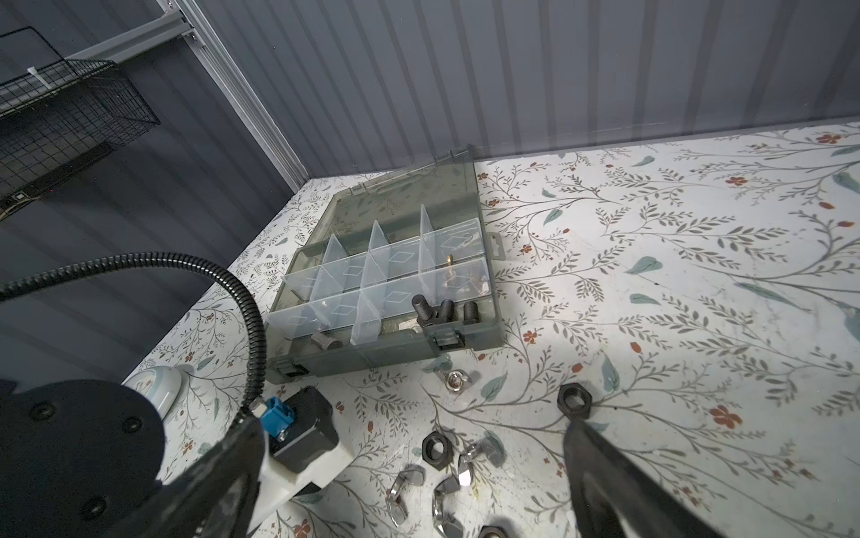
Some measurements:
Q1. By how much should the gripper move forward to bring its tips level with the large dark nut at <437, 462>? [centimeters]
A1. 9.1 centimeters.

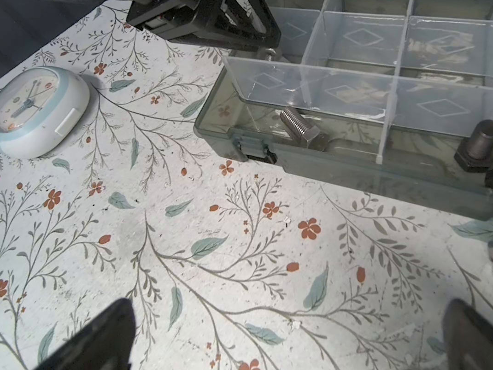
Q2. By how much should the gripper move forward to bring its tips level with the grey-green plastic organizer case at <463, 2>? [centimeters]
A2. 24.5 centimeters.

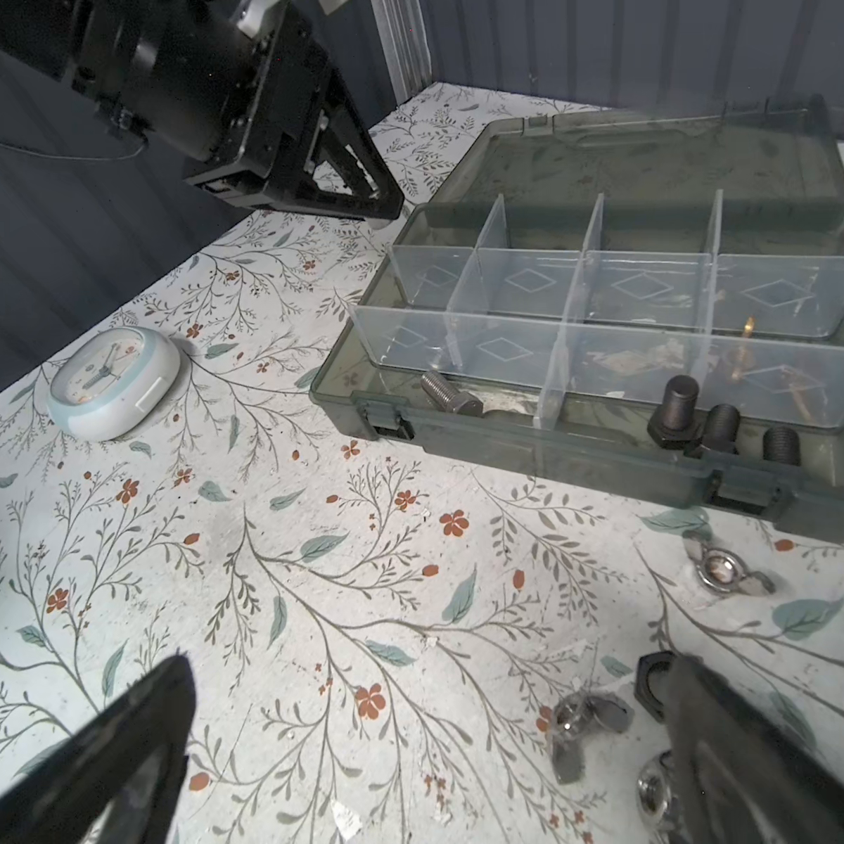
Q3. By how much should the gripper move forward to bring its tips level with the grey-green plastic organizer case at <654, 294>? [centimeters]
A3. 22.9 centimeters.

